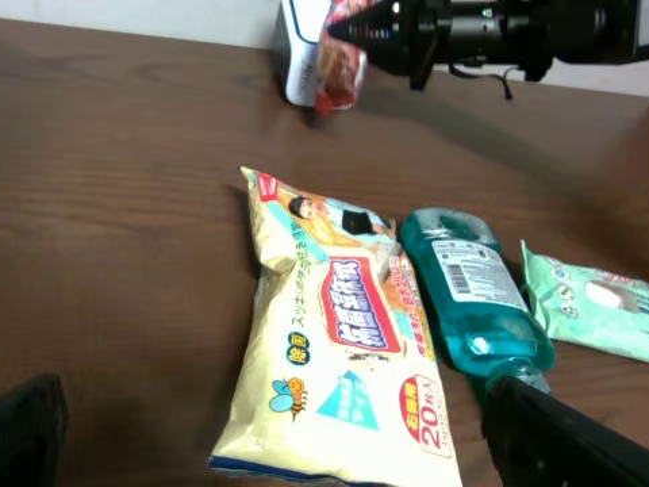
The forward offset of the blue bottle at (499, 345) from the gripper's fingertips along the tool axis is 13.9 cm.
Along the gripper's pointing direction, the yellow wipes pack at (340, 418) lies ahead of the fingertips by 6.7 cm.
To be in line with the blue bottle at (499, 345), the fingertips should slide 13.8 cm right.
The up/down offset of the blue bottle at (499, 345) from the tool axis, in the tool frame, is 9.9 cm down.
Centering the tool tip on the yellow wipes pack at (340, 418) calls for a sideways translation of 3.1 cm right.
